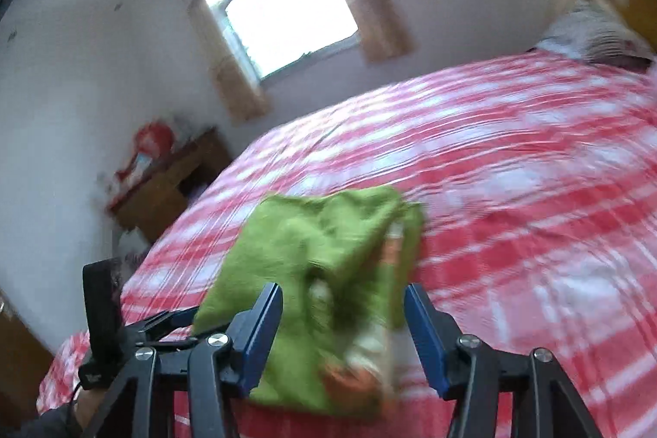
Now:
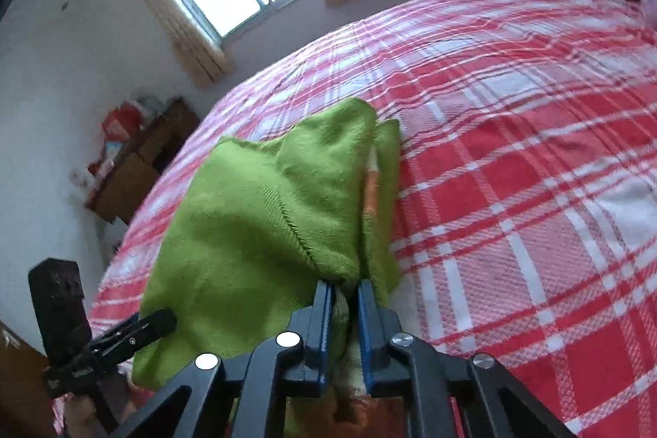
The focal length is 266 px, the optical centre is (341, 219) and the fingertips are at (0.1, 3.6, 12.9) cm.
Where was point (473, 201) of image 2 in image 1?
[470, 274]
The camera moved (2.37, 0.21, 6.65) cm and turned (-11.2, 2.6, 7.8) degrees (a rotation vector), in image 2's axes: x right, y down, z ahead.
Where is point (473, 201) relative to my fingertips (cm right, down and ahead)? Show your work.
In image 1: (470, 274)
Lens distortion: too large to triangulate
Depth ≈ 14.5 cm
Right of the camera ≈ 7.9 cm
Down from the camera ≈ -1.0 cm
Offset = (right, down, depth) - fingertips = (7.9, -1.0, 14.5) - (0.1, 3.6, 12.9) = (7.8, -4.6, 1.6) cm
Would closing now pinch that exact spot? no
